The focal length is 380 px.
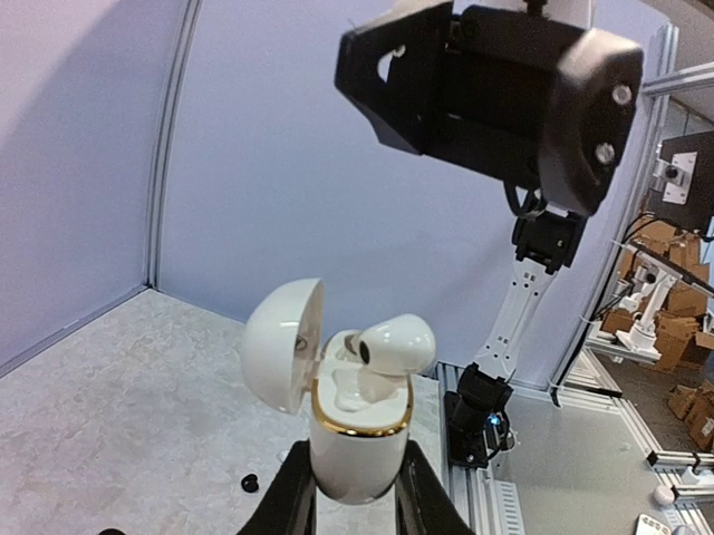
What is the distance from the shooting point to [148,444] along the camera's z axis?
42.9cm

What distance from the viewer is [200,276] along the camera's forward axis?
0.864 metres

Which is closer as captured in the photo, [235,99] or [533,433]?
[533,433]

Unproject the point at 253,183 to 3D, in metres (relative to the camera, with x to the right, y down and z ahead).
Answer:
(-0.213, -0.168, 0.780)

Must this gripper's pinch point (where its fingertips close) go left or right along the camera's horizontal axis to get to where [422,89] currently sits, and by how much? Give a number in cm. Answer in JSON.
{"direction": "right", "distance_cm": 2.5}

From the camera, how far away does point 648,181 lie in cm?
62.1

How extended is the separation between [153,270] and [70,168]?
38.7 centimetres

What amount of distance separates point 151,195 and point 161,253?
0.150 meters

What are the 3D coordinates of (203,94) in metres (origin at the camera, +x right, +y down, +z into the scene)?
(-0.334, -0.374, 0.744)

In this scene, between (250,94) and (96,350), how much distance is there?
1.942 feet

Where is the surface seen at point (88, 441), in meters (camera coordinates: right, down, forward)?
(-0.359, 0.243, 0.388)

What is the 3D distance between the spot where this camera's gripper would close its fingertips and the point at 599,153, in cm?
12.0

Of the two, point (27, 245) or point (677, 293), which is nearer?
point (27, 245)

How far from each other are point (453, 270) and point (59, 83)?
81.4cm

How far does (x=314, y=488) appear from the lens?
3.36 inches

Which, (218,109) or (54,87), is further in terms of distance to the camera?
(218,109)

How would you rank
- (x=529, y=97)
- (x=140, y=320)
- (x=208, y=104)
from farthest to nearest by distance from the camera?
(x=208, y=104) > (x=140, y=320) > (x=529, y=97)

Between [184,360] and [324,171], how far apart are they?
17.87 inches

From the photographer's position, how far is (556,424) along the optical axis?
678mm

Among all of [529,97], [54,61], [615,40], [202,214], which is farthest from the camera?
[202,214]

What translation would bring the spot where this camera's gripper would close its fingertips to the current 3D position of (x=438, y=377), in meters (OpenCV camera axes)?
(0.183, 0.195, 0.686)

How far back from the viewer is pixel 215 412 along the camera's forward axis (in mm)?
528

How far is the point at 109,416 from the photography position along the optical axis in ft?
1.464

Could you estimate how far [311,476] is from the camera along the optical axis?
0.273ft

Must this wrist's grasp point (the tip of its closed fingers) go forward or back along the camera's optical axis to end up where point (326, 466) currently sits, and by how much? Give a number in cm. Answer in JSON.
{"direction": "back", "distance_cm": 1.9}

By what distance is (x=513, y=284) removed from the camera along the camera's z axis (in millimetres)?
503

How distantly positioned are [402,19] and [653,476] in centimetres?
89.7
